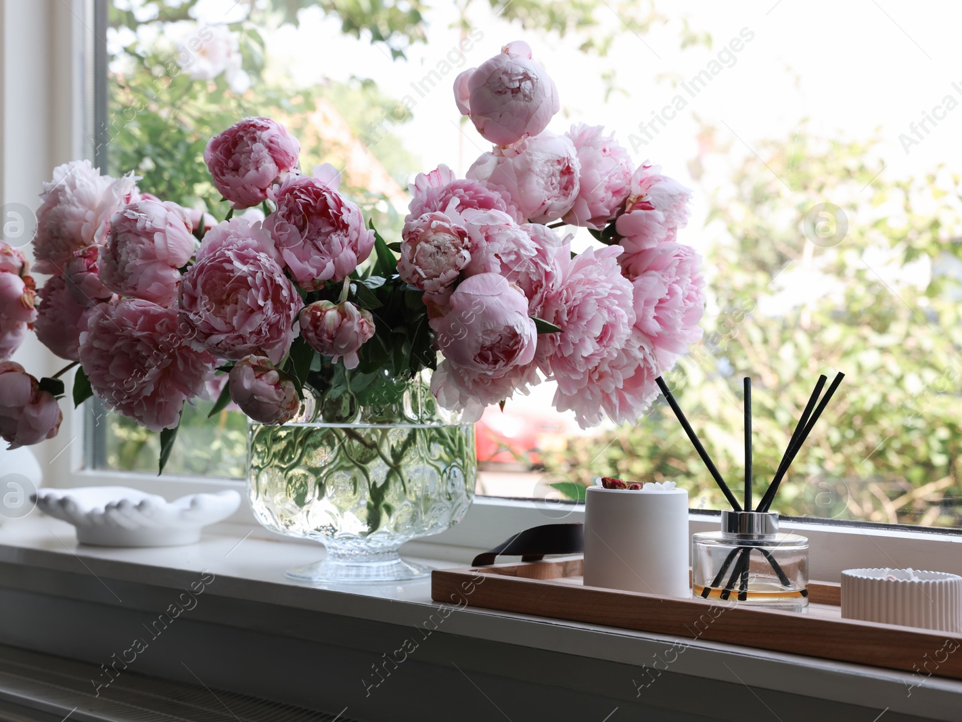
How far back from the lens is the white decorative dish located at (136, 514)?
Around 133.1 cm.
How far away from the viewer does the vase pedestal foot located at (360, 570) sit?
The depth is 115.3 cm.
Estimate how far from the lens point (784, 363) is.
Estimated at 119.5 cm.
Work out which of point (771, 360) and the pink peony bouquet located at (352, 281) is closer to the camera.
The pink peony bouquet located at (352, 281) is closer to the camera.
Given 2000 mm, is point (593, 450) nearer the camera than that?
Yes
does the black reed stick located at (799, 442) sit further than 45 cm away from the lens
Yes
